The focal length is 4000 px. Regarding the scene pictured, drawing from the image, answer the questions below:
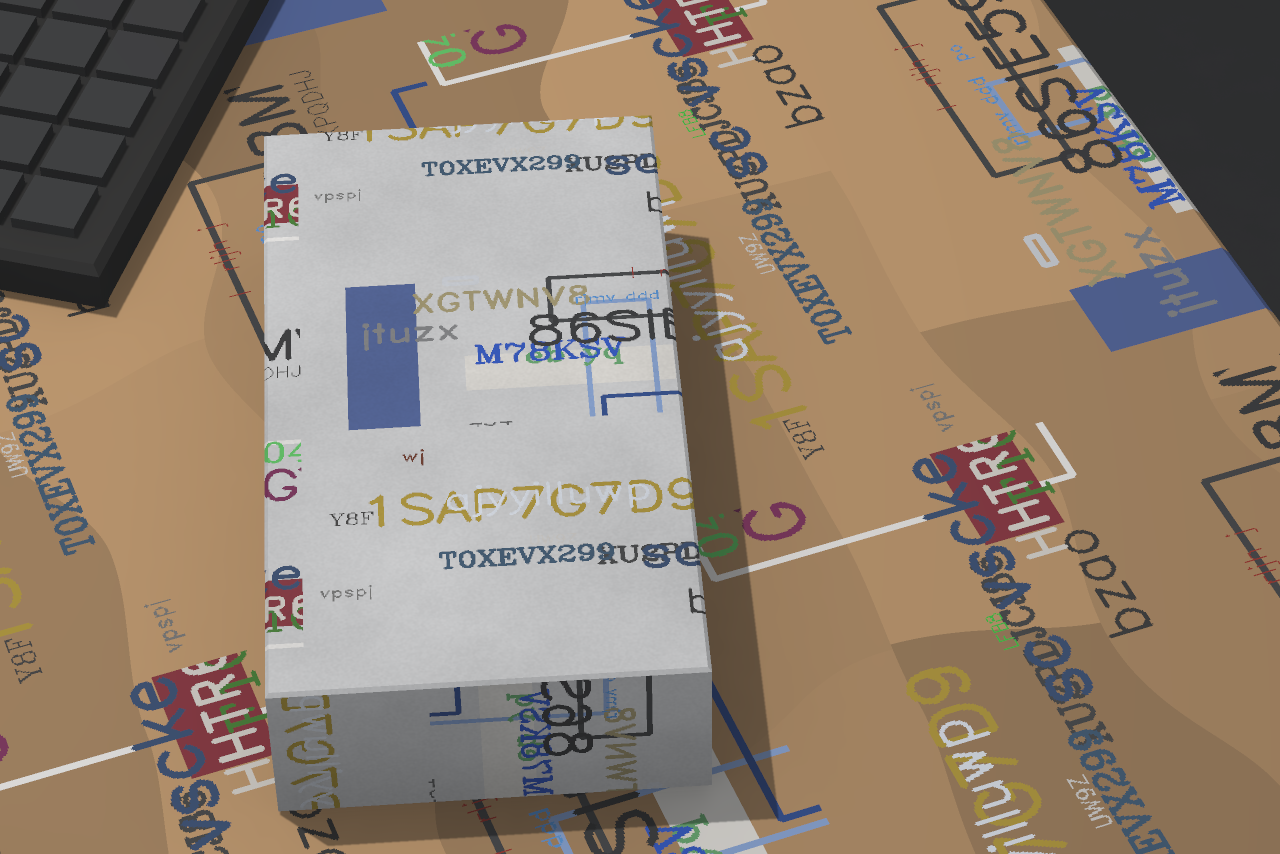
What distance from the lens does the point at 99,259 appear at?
3.103 ft

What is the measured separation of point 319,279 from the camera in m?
0.90

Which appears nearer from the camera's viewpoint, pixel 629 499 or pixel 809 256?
pixel 629 499

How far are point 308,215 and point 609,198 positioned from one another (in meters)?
0.07

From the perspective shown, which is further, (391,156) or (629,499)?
(391,156)

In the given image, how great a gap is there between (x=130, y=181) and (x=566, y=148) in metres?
0.11

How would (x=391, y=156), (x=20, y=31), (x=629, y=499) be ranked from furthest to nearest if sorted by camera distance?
1. (x=20, y=31)
2. (x=391, y=156)
3. (x=629, y=499)

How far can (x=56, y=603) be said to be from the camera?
0.89 metres

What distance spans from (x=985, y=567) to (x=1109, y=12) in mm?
1499

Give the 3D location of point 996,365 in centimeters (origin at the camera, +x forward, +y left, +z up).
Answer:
(93.5, -8.3, 1.4)

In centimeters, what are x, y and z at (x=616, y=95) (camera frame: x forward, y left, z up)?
(100.7, 0.6, 8.3)

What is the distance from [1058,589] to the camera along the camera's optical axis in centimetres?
88.4

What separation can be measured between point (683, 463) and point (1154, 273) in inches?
6.12

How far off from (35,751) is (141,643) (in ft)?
0.12

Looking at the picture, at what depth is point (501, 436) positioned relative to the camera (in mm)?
868

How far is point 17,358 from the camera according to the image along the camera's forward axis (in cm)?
94.1

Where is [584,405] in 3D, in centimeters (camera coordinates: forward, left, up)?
(87.4, 1.2, 0.5)

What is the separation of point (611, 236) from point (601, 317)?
0.03 m

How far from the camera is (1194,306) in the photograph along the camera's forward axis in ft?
3.11

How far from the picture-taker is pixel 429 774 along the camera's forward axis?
836 millimetres

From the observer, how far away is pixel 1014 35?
40.23 inches

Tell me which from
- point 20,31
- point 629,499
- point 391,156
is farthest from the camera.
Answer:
point 20,31

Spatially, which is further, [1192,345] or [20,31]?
[20,31]
